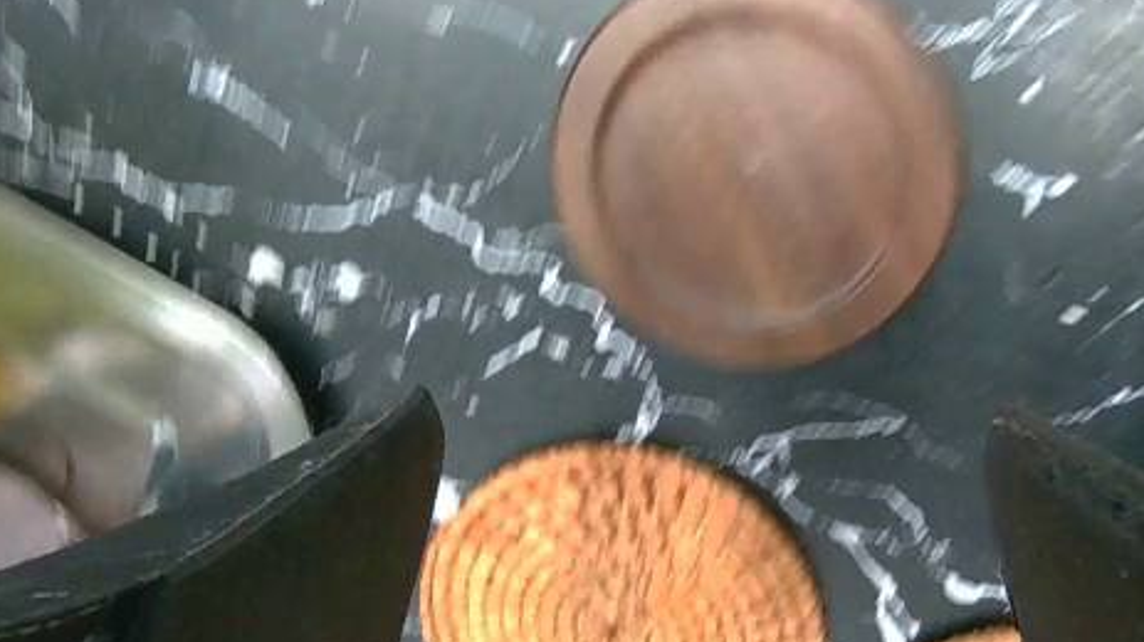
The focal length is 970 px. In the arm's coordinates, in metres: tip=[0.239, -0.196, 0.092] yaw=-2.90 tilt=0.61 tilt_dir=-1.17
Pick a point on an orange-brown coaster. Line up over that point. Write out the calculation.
Orange-brown coaster: pixel (623, 616)
Going straight down, the gripper lands at: (748, 304)
Error right in the image ≈ -0.031 m
Error up in the image ≈ -0.085 m
Image right, in the arm's axes = (cos(yaw), sin(yaw)) = (cos(-2.90), sin(-2.90)) = (-0.971, -0.239)
Image up, in the arm's axes = (-sin(yaw), cos(yaw)) = (0.239, -0.971)
Move = error right × image right + error up × image up = -0.031 × (-0.971, -0.239) + (-0.085) × (0.239, -0.971) = (0.010, 0.090) m
Target = tip + move = (0.239, -0.196) + (0.010, 0.090) = (0.249, -0.106) m
Length of the move = √(0.010² + 0.090²) = 0.091 m
Lined up already (within 0.02 m)? 0.091 ≥ 0.02, so no
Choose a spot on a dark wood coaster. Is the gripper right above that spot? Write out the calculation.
Dark wood coaster: pixel (762, 139)
Going straight down, the gripper lands at: (748, 304)
Error right in the image ≈ 0.003 m
Error up in the image ≈ 0.036 m
Image right, in the arm's axes = (cos(yaw), sin(yaw)) = (cos(-2.90), sin(-2.90)) = (-0.971, -0.239)
Image up, in the arm's axes = (-sin(yaw), cos(yaw)) = (0.239, -0.971)
Move = error right × image right + error up × image up = 0.003 × (-0.971, -0.239) + 0.036 × (0.239, -0.971) = (0.006, -0.036) m
Target = tip + move = (0.239, -0.196) + (0.006, -0.036) = (0.245, -0.232) m
Length of the move = √(0.006² + (-0.036)²) = 0.036 m
Lined up (within 0.02 m)? 0.036 ≥ 0.02, so no
